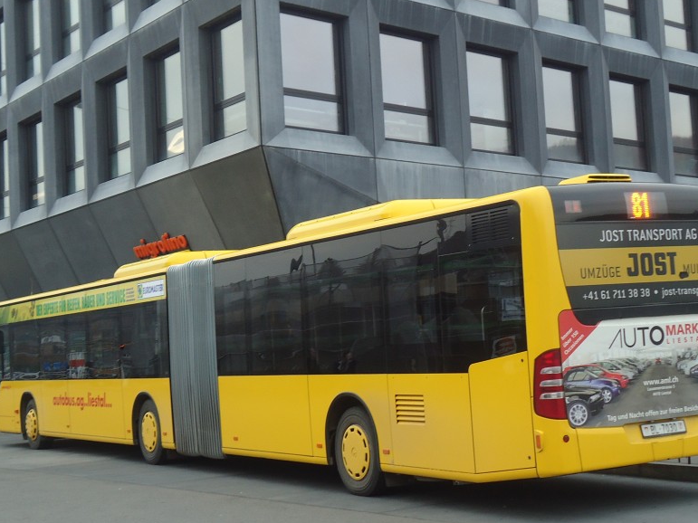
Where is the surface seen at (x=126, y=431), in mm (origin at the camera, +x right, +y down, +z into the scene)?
(-3518, 2683, 17670)

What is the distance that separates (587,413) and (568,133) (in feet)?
52.6

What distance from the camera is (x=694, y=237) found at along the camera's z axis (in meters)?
10.4

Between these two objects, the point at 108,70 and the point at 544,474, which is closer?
the point at 544,474

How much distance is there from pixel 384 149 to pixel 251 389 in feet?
26.1

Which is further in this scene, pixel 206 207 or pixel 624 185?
pixel 206 207

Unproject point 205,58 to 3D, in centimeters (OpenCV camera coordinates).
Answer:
(-276, -390, 2142)

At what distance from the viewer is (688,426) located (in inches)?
394

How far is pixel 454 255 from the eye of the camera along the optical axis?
34.0ft

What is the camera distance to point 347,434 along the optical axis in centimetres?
1205

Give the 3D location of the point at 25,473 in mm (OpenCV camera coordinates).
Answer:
(-4737, 3114, 16438)

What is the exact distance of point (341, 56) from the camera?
21.0 m

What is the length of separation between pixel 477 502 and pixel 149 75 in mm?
15067

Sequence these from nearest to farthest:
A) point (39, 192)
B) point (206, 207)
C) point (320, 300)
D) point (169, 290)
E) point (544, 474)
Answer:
1. point (544, 474)
2. point (320, 300)
3. point (169, 290)
4. point (206, 207)
5. point (39, 192)

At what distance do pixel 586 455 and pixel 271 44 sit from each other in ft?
39.5

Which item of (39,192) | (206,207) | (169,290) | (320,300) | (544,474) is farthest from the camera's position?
(39,192)

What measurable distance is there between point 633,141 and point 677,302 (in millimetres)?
16707

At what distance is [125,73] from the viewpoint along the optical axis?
2483 centimetres

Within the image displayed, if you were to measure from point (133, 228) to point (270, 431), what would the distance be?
1208 centimetres

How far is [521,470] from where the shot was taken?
9567 mm

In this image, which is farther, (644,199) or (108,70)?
(108,70)

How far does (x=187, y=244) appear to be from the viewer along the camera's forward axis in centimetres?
2302

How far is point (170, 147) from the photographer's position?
23.1 meters
